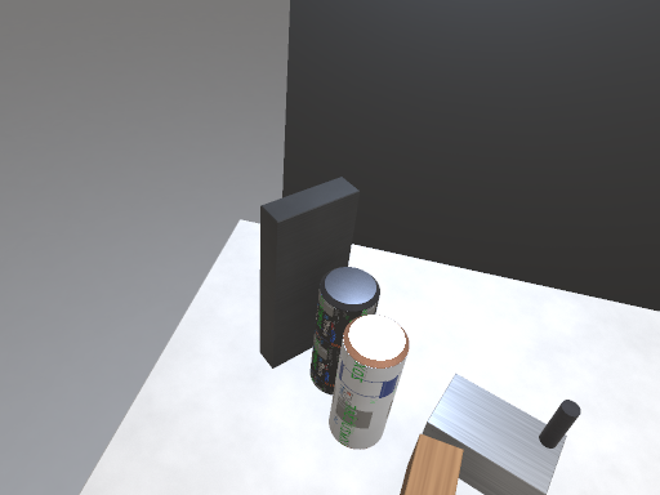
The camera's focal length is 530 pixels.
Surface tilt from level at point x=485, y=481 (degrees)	90
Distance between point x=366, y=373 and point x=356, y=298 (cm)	6.7
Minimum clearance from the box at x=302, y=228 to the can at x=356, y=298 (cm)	1.5
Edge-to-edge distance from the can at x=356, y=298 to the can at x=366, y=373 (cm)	0.5
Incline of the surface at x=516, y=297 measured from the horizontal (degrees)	0
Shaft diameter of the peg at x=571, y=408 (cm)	1.5
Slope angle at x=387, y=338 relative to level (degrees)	0
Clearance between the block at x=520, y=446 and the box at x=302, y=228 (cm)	13.3
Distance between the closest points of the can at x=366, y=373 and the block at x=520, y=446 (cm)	3.3
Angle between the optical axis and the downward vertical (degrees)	48
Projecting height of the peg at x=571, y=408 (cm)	5.1
